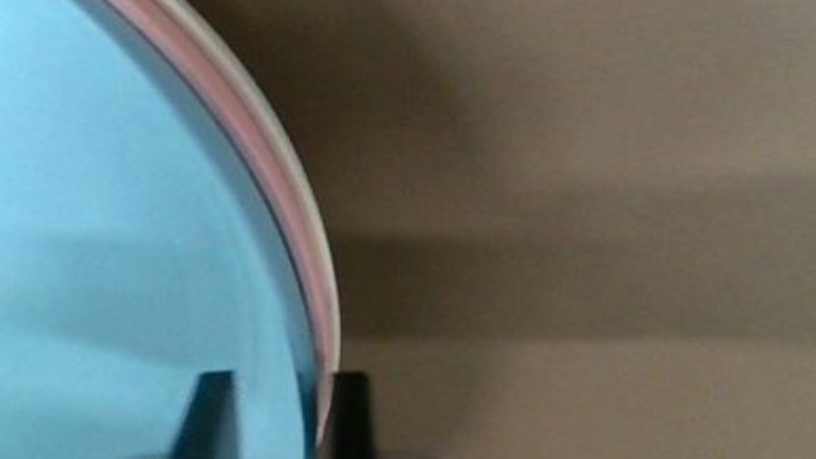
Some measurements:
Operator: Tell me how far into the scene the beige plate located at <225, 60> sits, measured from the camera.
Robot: ~14.9 centimeters
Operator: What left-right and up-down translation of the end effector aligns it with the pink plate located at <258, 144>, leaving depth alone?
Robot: left 0.3 centimeters and up 5.6 centimeters
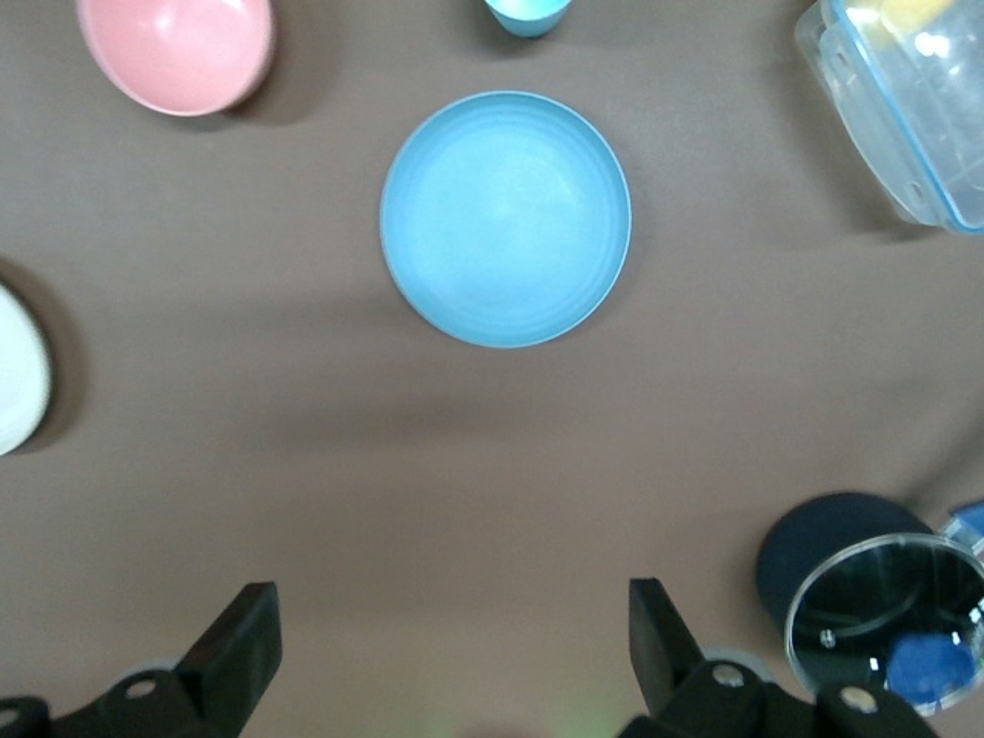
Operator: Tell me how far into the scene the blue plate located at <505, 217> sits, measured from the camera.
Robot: ~48.7 centimeters
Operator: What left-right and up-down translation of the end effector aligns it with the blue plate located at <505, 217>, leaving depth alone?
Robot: right 2.2 centimeters and up 14.7 centimeters
